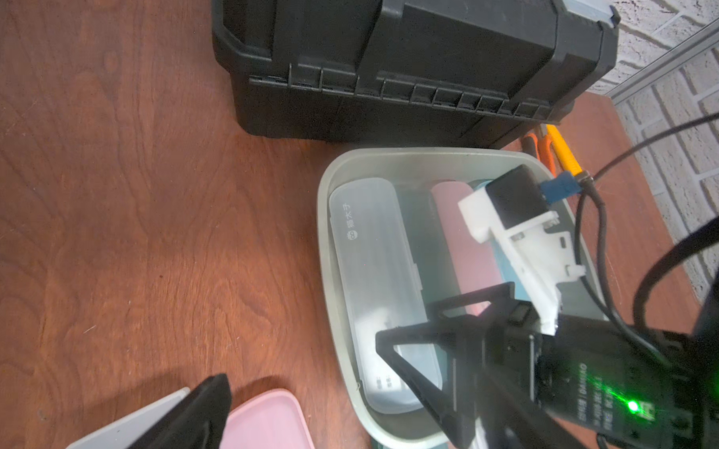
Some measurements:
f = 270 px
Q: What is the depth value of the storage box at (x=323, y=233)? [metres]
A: 0.232 m
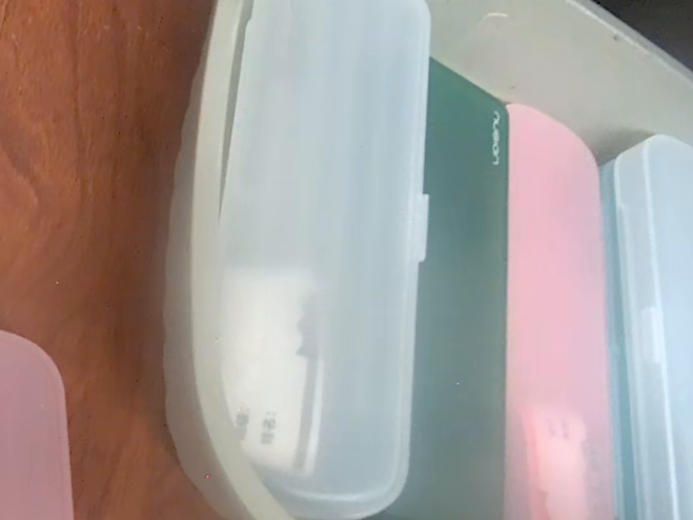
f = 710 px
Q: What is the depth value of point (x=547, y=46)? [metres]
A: 0.391 m
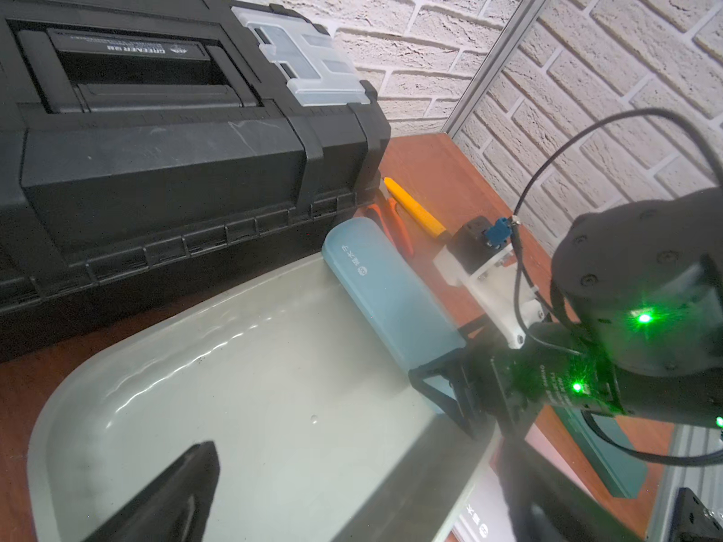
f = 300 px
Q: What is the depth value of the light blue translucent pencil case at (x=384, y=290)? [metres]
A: 0.323 m
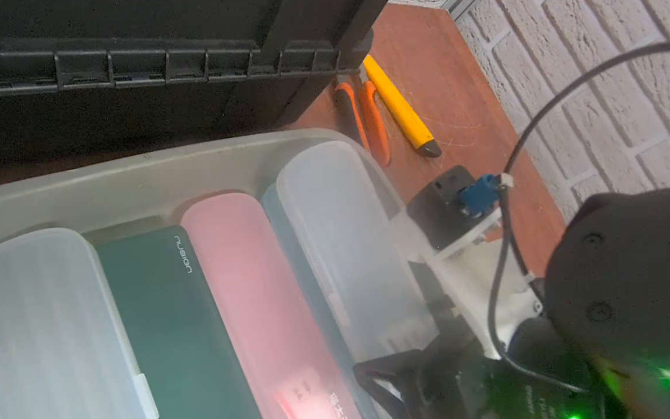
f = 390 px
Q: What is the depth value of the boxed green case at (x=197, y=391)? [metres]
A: 0.234 m
